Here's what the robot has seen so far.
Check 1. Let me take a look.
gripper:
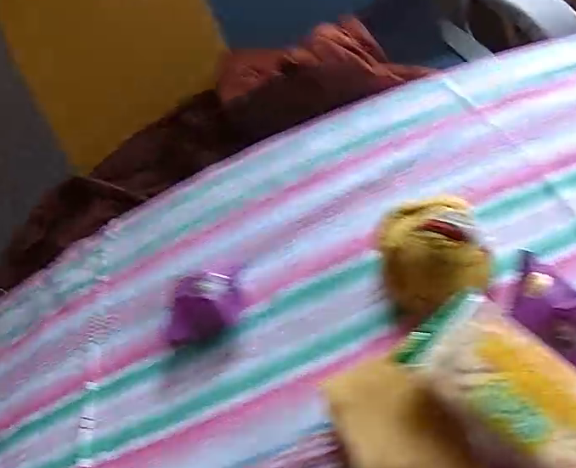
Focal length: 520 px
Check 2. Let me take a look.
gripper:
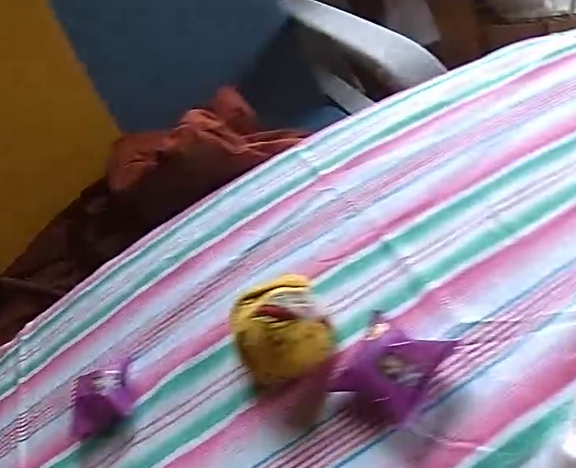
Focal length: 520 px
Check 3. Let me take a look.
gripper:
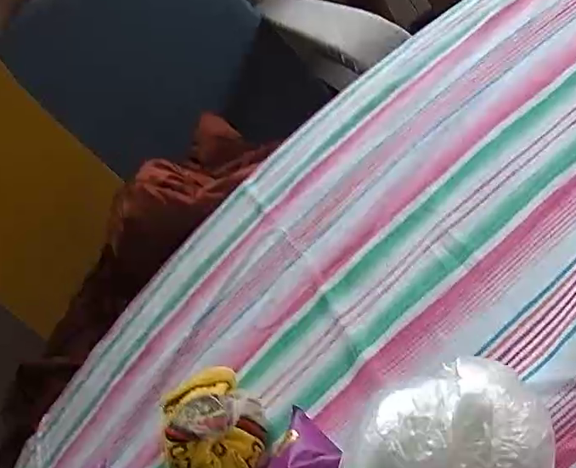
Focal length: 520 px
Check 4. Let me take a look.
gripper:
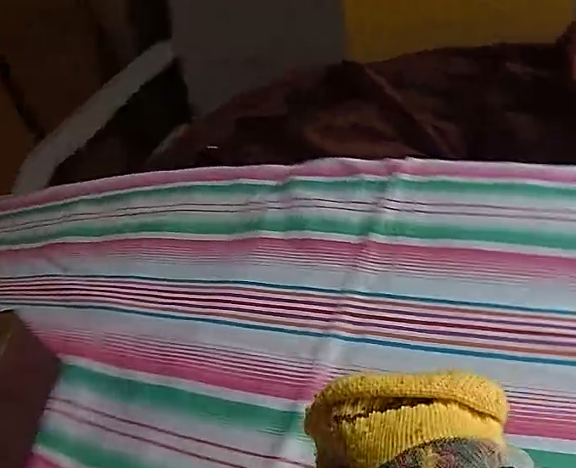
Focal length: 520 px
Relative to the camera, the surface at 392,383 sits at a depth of 118mm.
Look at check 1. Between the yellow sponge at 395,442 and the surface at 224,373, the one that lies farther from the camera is the surface at 224,373.
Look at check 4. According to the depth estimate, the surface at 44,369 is 318mm from the camera.
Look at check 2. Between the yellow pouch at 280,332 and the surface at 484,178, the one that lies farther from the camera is the surface at 484,178.
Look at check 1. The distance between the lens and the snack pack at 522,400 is 192mm.
